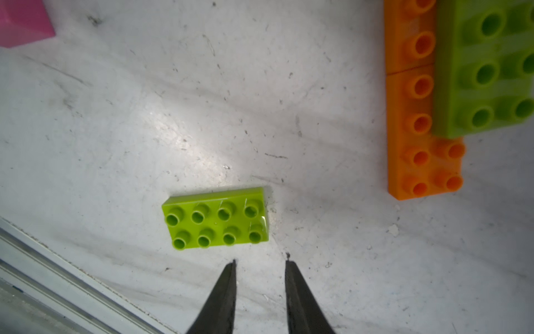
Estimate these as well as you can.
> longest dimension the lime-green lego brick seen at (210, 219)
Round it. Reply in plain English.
close to 6 centimeters
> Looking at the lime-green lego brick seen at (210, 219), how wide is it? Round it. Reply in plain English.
Probably around 3 centimeters.
